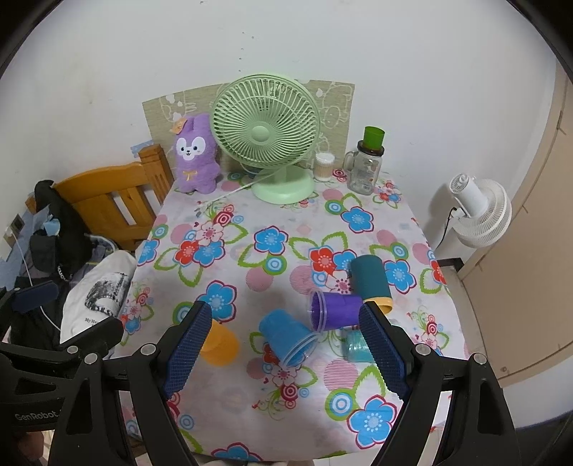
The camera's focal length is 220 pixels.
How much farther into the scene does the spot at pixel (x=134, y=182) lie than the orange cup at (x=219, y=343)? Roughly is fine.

328 mm

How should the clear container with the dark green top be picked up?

Grip its body firmly and keep it upright

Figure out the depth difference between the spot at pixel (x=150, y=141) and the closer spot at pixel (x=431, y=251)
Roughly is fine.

81 mm

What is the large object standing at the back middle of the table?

A green fan

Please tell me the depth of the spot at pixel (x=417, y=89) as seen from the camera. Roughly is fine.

443 mm

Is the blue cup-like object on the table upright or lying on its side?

Lying on its side

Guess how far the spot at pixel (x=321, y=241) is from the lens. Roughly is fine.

483 mm

